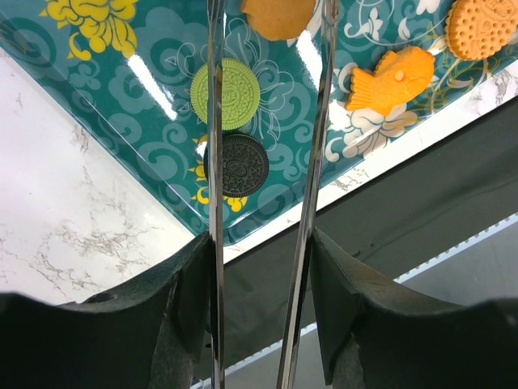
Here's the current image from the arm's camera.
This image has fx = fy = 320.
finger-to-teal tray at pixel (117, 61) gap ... 137 millimetres.
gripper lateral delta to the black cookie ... 11 millimetres to the left.
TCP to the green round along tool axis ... 98 millimetres.
